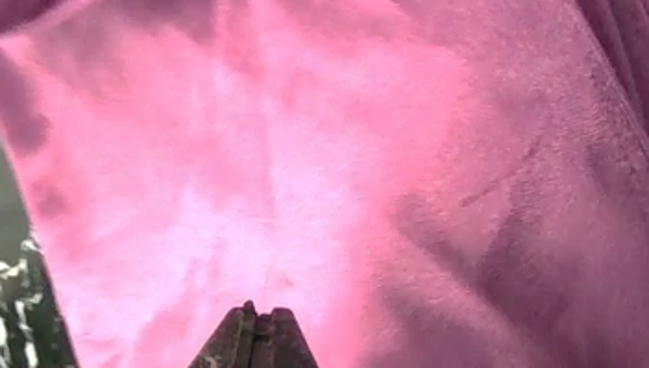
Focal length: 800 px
What is the depth value of the point at (278,147)?
A: 33.8 cm B: 19.1 cm
B

What is the depth value of the point at (483,71)?
A: 14.6 cm B: 6.7 cm
A

What is the depth value of the point at (383,315)?
A: 37.8 cm B: 18.0 cm C: 8.5 cm D: 4.0 cm
B

What is the depth value of the point at (235,169)?
A: 39.2 cm B: 141.3 cm C: 20.7 cm D: 74.5 cm
C

What is the depth value of the point at (455,161)?
A: 5.2 cm B: 15.5 cm C: 3.0 cm D: 9.0 cm
B

